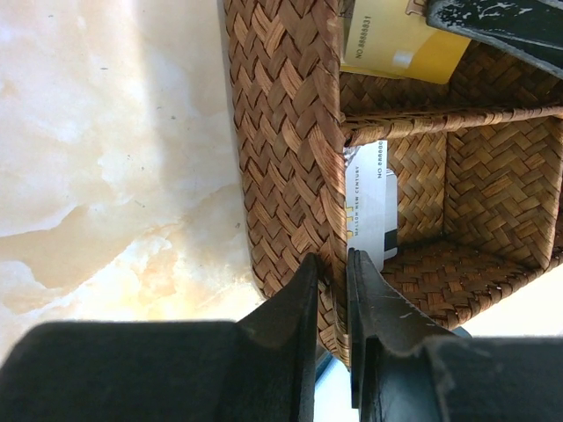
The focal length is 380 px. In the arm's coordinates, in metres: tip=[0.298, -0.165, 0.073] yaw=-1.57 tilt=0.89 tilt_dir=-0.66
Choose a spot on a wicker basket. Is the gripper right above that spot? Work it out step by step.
Wicker basket: at (512, 186)
Spot straight below the gripper: (268, 229)
Offset right in the picture ≈ 0.139 m
Offset up in the picture ≈ 0.016 m
Picture right, in the arm's axes = (cos(yaw), sin(yaw)) = (cos(-1.57), sin(-1.57)) = (0.001, -1.000)
Picture up, in the arm's axes = (-sin(yaw), cos(yaw)) = (1.000, 0.001)
Move = offset right · picture right + offset up · picture up = 0.139 · (0.001, -1.000) + 0.016 · (1.000, 0.001) = (0.016, -0.139) m
New position = tip + move = (0.298, -0.165) + (0.016, -0.139) = (0.314, -0.304) m
Length of the move = √(0.016² + (-0.139)²) = 0.140 m
Lined up (within 0.02 m)? 0.140 ≥ 0.02, so no
